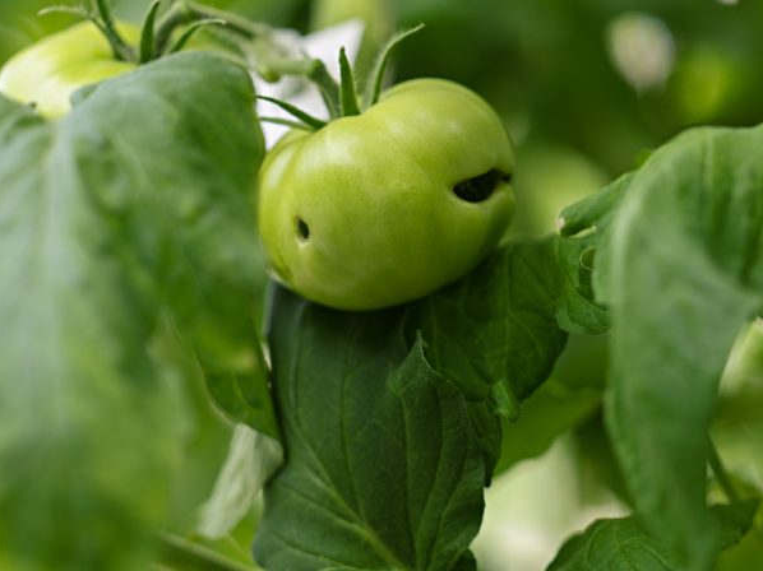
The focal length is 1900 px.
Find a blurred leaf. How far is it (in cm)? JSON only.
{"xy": [199, 218], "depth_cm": 39.6}
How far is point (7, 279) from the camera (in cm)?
38.1
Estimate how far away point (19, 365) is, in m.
0.371
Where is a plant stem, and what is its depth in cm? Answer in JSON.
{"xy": [200, 14], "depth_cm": 51.0}
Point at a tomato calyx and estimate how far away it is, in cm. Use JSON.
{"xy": [165, 19], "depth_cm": 49.9}
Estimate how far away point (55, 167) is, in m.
0.398
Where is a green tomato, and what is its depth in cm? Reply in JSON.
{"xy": [388, 196], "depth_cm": 45.4}
